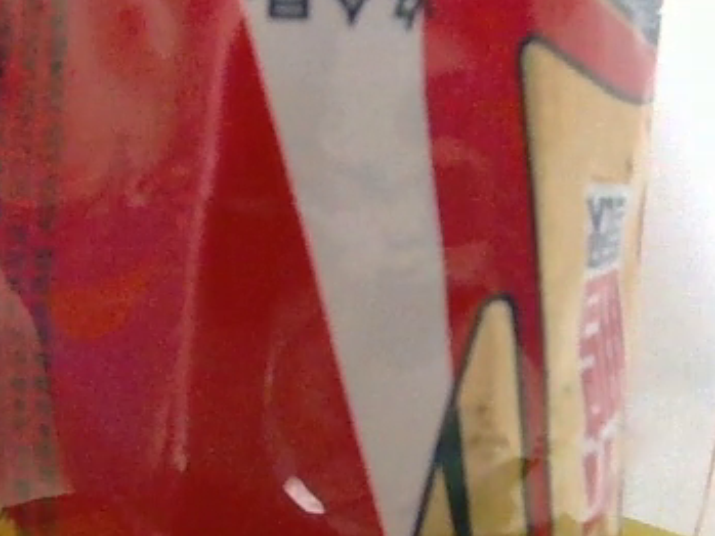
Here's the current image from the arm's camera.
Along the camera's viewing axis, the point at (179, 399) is 5.4 centimeters out.
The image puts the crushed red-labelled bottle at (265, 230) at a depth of 5.4 centimeters.
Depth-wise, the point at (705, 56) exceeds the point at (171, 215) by 9.8 centimeters.
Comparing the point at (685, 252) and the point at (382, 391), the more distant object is the point at (685, 252).
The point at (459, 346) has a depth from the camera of 5.8 centimeters.
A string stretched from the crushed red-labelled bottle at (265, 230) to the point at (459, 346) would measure 1.6 centimeters.
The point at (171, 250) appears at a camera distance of 5.3 centimeters.
